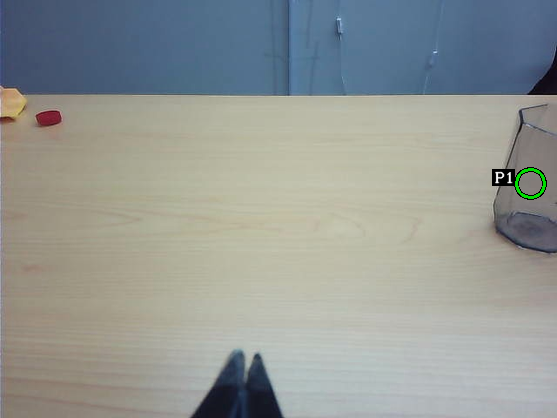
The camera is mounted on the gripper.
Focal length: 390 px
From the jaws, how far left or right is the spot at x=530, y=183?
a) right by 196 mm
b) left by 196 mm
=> a) right by 196 mm
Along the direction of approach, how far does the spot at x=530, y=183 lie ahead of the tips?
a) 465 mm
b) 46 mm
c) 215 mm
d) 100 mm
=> c) 215 mm
